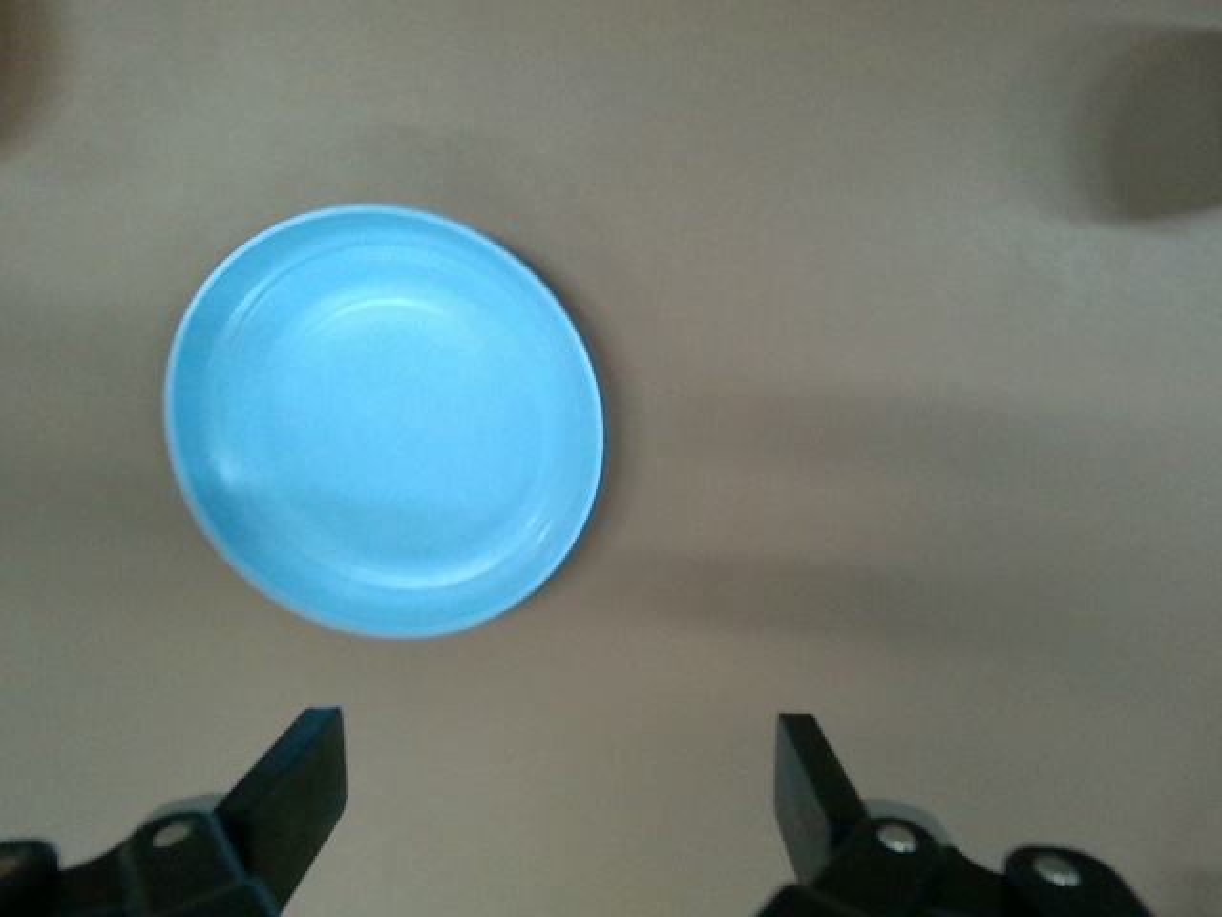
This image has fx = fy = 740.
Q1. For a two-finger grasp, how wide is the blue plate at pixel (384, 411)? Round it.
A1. 20 cm

